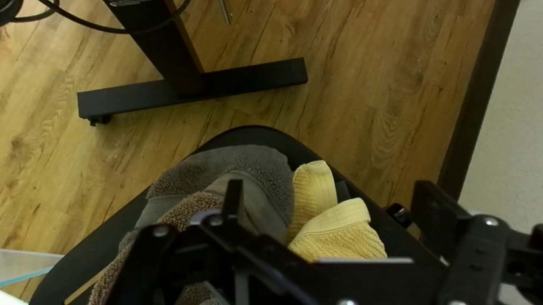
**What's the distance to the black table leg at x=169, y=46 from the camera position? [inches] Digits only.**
23.0

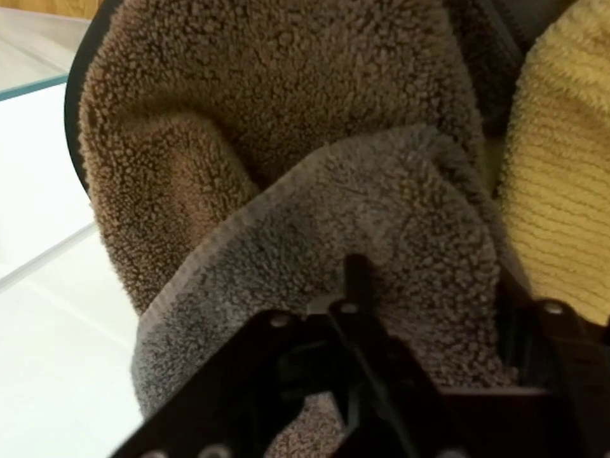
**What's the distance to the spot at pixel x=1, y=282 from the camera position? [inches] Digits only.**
22.3

